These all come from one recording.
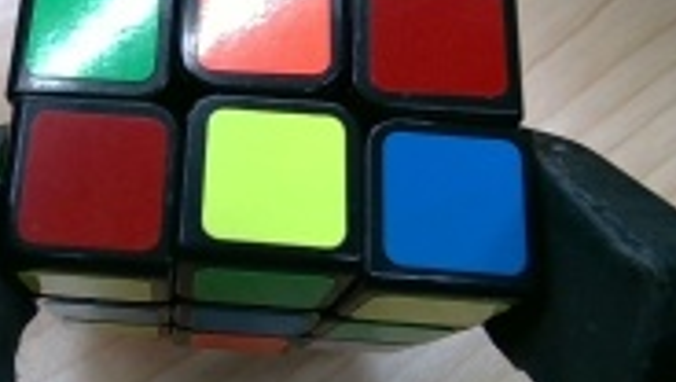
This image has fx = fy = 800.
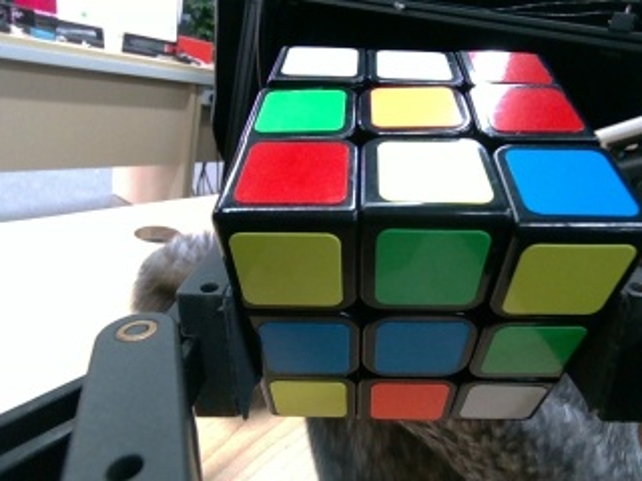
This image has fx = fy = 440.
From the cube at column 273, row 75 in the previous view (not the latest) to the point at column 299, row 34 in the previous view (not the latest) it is 0.5 cm.
